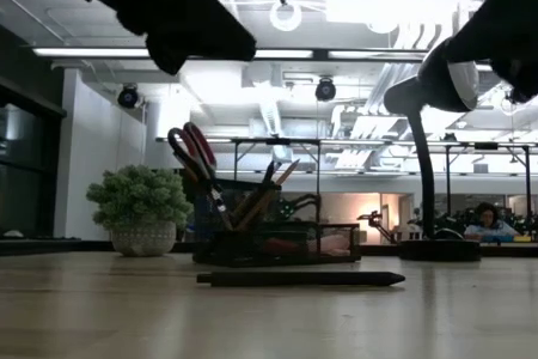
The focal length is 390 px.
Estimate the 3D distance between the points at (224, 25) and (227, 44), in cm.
1.3
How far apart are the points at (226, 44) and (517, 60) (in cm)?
28.7
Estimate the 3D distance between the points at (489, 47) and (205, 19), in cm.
23.4
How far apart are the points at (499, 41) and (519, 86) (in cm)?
8.8
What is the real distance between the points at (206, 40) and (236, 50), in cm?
2.3
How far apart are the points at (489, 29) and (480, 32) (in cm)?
0.7
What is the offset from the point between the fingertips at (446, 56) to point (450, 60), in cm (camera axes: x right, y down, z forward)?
0.2, 0.4, -0.2
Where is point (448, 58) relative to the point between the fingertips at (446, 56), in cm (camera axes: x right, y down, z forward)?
0.0, 0.3, -0.5
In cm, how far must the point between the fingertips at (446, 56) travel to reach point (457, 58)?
0.9
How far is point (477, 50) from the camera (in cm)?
33.1
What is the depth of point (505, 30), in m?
0.31
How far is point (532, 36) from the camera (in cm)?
32.6
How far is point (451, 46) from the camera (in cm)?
33.3
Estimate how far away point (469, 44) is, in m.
0.32
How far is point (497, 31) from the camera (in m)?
0.31
